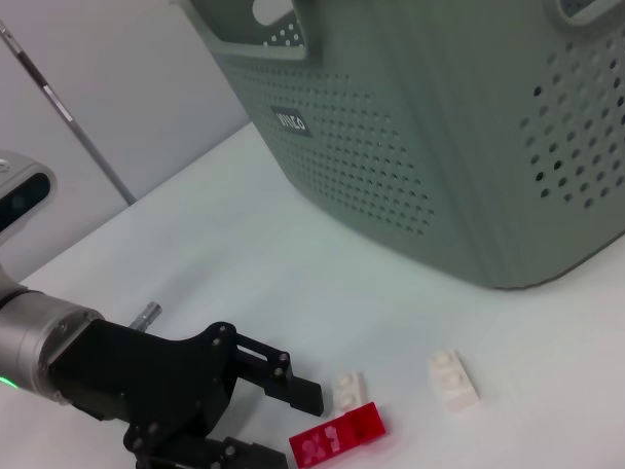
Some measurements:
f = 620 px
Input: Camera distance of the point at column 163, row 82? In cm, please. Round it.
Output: 78
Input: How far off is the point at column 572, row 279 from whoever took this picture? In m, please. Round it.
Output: 0.34
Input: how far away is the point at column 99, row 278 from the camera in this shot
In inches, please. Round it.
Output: 26
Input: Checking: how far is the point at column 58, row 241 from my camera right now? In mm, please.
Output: 787
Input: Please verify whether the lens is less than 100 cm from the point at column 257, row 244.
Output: yes
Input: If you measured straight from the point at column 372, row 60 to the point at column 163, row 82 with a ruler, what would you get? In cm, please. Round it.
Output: 55
